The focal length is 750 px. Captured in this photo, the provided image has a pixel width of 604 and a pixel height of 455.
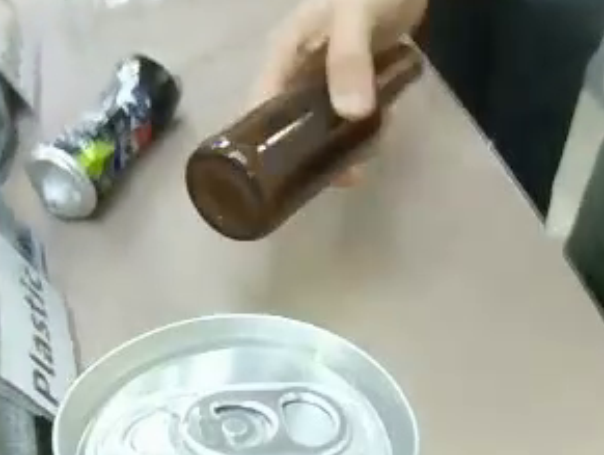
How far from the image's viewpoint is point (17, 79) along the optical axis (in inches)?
22.59

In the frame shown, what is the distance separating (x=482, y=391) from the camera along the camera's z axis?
39.6 centimetres

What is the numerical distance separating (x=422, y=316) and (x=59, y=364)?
20.6 centimetres

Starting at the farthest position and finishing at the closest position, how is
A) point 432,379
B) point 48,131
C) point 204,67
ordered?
point 204,67 > point 48,131 > point 432,379

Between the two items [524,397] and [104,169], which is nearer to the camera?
[524,397]

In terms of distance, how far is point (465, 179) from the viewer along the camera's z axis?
0.513 m

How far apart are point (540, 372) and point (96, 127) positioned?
32.2 cm

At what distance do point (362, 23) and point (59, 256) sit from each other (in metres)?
0.241

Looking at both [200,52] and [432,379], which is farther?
[200,52]

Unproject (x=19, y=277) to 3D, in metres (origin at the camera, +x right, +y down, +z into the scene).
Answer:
(-0.151, 0.025, 0.383)

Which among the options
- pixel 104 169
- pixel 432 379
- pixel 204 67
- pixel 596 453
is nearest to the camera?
pixel 596 453

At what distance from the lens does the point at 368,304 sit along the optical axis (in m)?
0.439

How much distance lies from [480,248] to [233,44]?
29.9 centimetres

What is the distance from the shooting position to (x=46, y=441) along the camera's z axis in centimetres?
35.1

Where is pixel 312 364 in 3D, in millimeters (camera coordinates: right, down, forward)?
(2, 22, 120)

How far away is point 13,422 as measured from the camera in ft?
1.015

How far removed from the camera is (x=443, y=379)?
1.318 ft

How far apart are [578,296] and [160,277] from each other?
257mm

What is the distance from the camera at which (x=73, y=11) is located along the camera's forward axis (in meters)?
0.708

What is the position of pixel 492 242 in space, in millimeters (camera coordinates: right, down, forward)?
(122, 8, 472)

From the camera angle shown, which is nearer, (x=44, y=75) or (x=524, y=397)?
(x=524, y=397)

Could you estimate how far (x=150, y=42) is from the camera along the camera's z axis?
655 mm

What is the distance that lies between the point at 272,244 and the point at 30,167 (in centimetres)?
17.0
